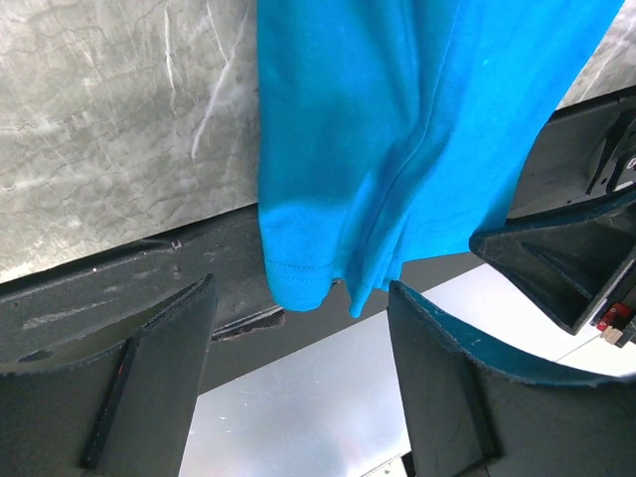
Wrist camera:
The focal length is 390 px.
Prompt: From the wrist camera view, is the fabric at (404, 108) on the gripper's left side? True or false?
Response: False

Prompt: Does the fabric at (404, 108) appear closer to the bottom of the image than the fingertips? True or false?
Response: False.

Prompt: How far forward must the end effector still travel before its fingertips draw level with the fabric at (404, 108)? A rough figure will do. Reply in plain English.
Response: The forward distance from the fingertips along the tool axis to the fabric at (404, 108) is 7 cm.

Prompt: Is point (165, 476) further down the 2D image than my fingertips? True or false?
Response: True.

